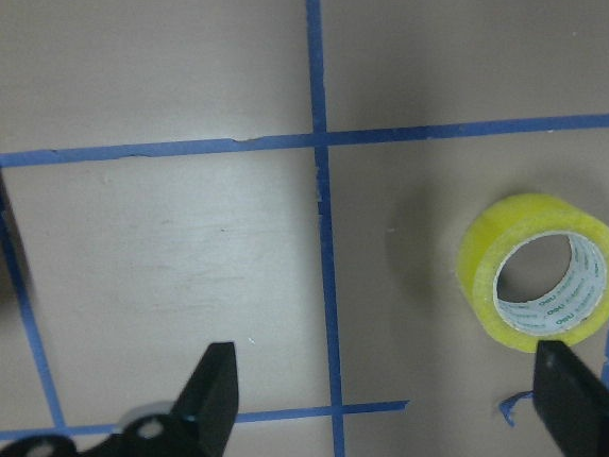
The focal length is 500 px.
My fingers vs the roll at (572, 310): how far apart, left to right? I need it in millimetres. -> right: 153
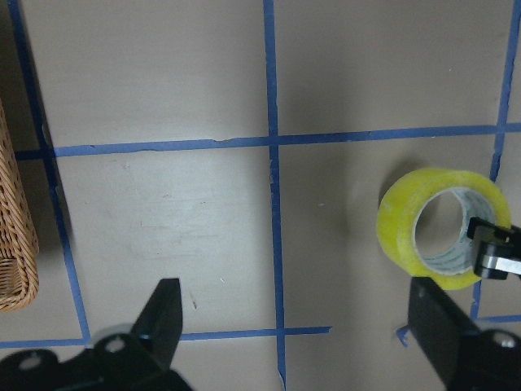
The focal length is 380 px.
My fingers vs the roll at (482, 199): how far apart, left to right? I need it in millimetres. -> right: 182
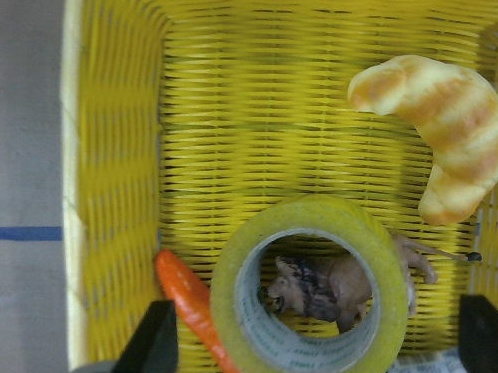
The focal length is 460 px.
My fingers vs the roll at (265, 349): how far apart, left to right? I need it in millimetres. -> left: 21
